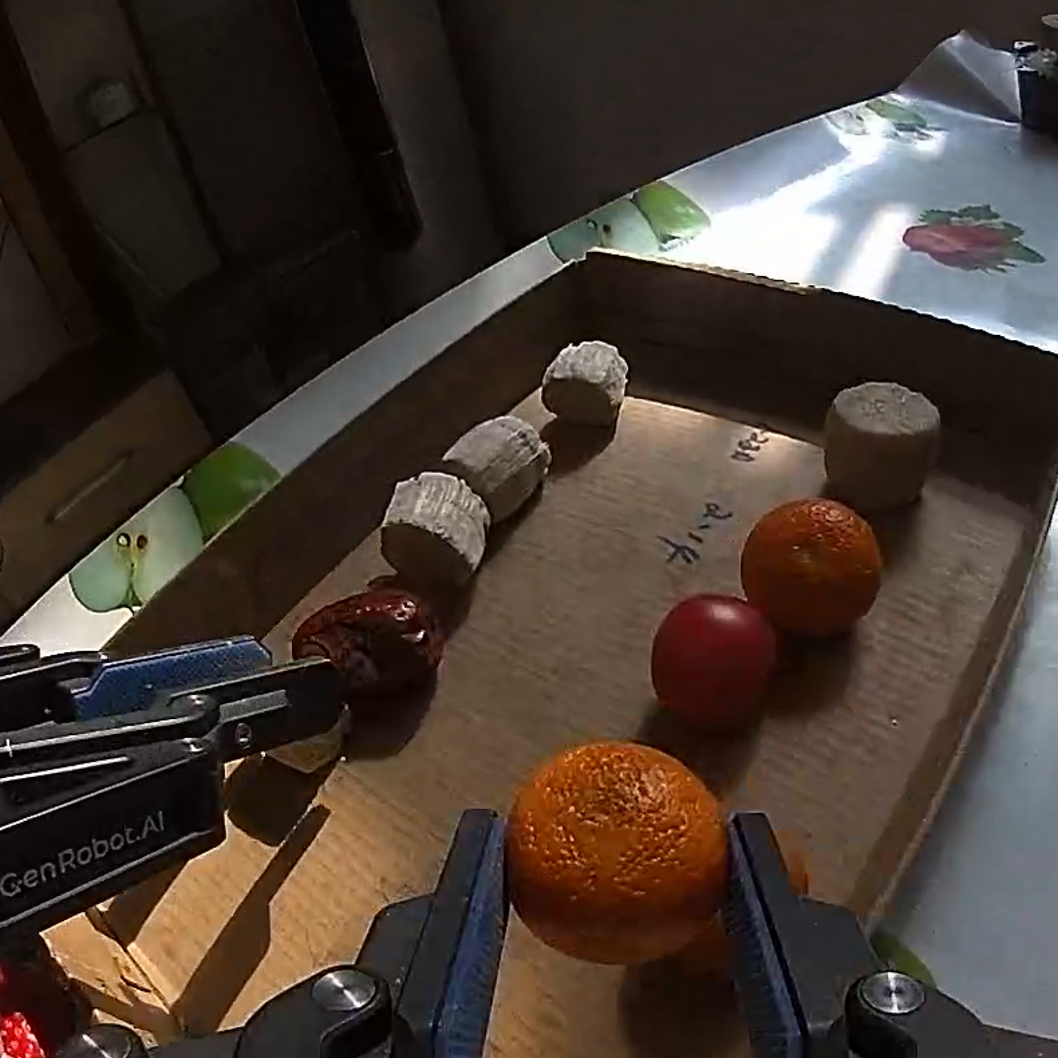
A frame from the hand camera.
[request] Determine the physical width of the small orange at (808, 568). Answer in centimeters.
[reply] 3.5
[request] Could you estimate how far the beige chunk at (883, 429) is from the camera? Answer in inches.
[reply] 8.6
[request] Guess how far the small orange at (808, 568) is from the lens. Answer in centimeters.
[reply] 19.4
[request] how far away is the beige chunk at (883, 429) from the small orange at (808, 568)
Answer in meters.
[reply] 0.057
